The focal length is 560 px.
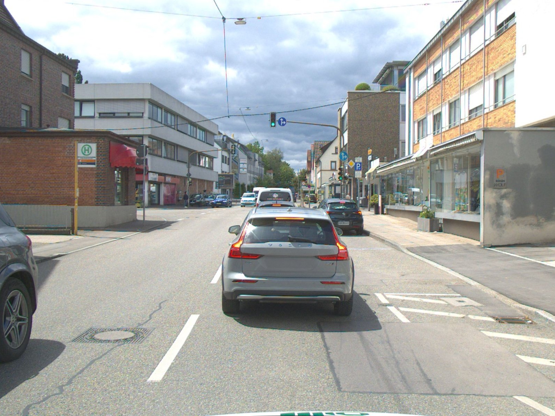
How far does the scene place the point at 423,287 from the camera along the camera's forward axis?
34.4ft

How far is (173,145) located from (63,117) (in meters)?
31.5

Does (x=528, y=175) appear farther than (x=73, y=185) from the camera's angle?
No

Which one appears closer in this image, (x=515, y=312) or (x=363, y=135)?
(x=515, y=312)

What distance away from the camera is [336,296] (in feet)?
23.4

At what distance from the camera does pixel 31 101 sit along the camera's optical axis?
3296 cm

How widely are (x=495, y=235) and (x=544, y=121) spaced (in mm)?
4976

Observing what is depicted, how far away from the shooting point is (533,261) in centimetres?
1316

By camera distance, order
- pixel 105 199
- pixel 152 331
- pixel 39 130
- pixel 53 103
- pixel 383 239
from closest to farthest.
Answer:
pixel 152 331, pixel 383 239, pixel 105 199, pixel 39 130, pixel 53 103

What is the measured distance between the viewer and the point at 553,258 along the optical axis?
13513mm

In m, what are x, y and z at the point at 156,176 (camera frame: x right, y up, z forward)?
(-13.09, 3.23, 61.13)

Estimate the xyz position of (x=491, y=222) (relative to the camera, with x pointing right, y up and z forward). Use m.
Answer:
(6.39, -0.41, 16.57)

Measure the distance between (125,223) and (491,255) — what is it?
18.9 metres

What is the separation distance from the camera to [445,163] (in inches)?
877

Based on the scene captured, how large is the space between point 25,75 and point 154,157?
27478 millimetres

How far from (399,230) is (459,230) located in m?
3.44

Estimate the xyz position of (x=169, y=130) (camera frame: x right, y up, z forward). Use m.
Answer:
(-12.45, 8.54, 65.19)

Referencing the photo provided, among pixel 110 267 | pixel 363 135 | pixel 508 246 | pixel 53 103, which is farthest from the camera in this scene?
pixel 363 135

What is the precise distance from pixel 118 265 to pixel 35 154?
47.6 ft

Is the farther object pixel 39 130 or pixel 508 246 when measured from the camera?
pixel 39 130

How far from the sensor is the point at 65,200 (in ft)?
85.1

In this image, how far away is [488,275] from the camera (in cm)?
1183

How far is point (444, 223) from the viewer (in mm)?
22245
